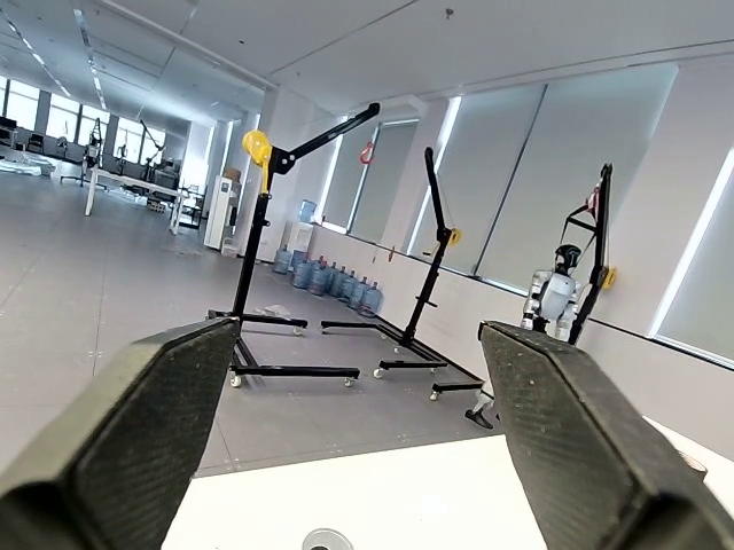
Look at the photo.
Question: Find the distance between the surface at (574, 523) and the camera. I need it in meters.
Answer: 0.062 m

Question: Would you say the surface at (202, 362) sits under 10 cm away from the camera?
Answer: Yes

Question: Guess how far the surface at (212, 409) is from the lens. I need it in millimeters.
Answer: 89 mm

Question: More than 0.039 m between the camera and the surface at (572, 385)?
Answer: Yes

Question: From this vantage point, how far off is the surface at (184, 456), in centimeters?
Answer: 7.6 cm

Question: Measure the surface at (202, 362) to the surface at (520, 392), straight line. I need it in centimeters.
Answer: 7.3 cm

